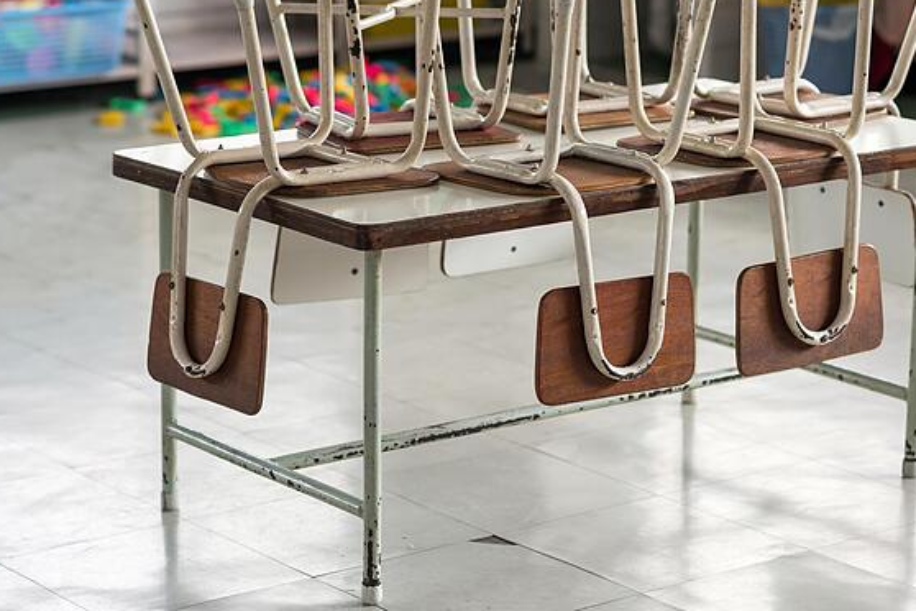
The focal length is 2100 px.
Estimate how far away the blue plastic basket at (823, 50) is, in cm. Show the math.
Edges: (757, 48), (854, 48)
Physical size ≈ 32.8 cm
Size in the image = 854 − 757 = 97 px
Depth = focal length × physical size / size in the image = 2100 × 32.8 / 97 = 710.1 cm
